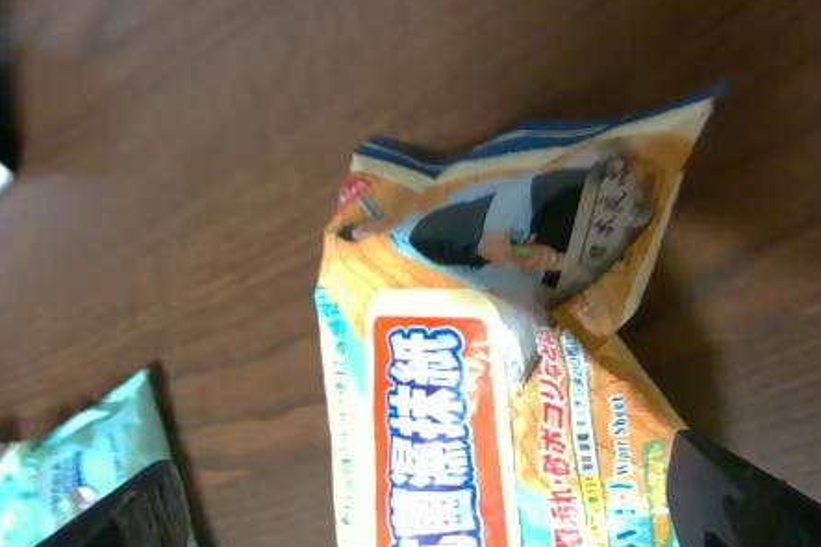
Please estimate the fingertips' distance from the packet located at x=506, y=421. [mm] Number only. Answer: 69
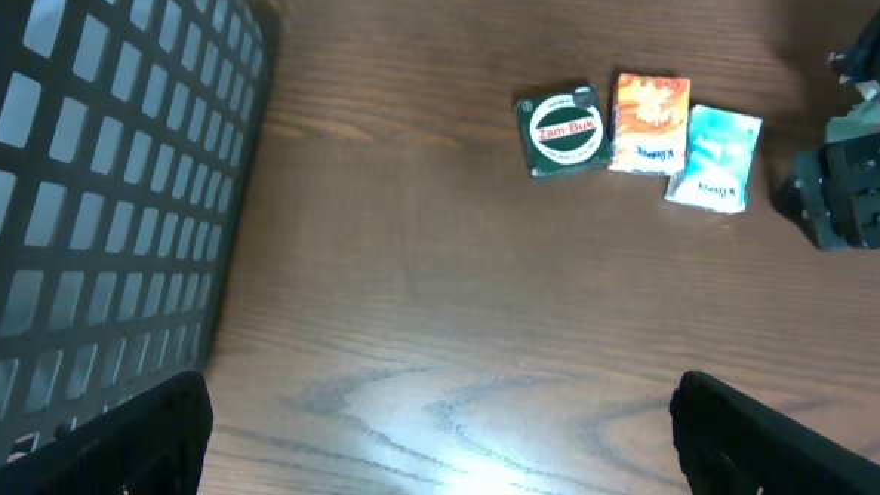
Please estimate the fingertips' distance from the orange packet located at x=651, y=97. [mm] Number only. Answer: 344
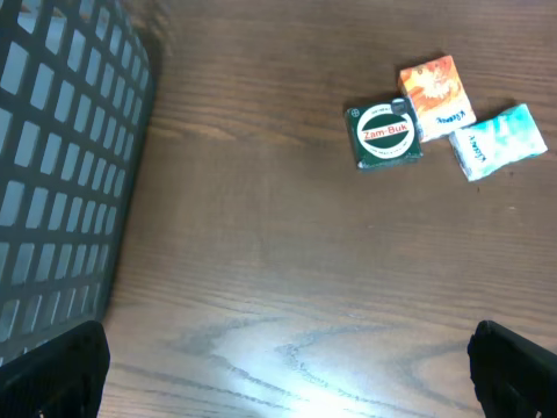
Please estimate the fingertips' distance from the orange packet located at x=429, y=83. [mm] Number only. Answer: 350
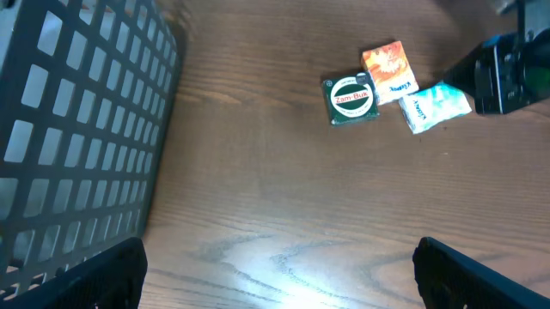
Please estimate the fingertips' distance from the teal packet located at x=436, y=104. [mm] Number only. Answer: 344
